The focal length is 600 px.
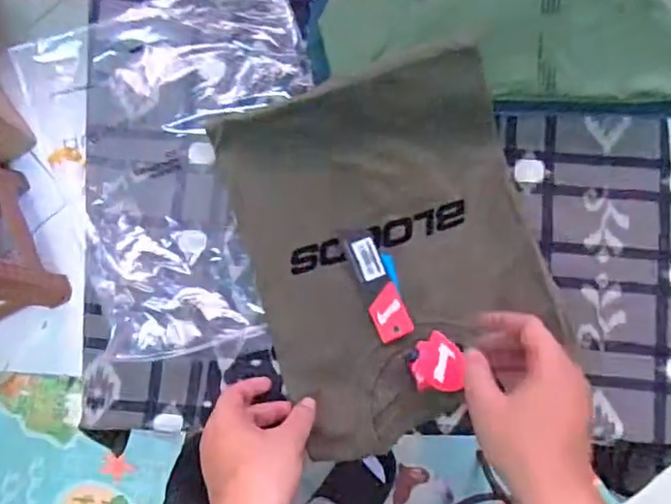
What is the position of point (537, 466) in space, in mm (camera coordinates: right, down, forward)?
(149, 159, 458)

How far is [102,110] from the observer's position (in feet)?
2.104

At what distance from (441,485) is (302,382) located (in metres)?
0.865

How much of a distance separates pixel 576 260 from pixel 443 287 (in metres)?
0.140

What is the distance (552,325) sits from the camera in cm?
60.1

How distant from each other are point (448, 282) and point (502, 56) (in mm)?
227

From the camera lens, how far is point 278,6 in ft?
2.120

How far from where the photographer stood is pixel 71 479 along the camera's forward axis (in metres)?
1.326

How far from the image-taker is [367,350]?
60.1 centimetres

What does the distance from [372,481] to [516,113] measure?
0.927 m

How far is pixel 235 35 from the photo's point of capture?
0.651 meters

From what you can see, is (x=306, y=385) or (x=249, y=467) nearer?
(x=249, y=467)

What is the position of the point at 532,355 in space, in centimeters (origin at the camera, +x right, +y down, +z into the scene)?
(15.6, 8.2, 49.4)

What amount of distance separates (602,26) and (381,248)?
0.973 feet

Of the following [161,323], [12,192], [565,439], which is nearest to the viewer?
[565,439]

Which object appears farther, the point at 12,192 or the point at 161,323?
the point at 12,192

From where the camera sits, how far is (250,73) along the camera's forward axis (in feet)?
2.123

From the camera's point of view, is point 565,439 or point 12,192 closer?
point 565,439

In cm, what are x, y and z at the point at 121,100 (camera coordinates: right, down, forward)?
(-22.7, -16.1, 62.8)

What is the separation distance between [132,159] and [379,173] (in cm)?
26.0

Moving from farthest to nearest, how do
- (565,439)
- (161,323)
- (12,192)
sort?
(12,192), (161,323), (565,439)

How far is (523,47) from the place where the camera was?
598 mm

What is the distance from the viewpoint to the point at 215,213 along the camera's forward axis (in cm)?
62.7
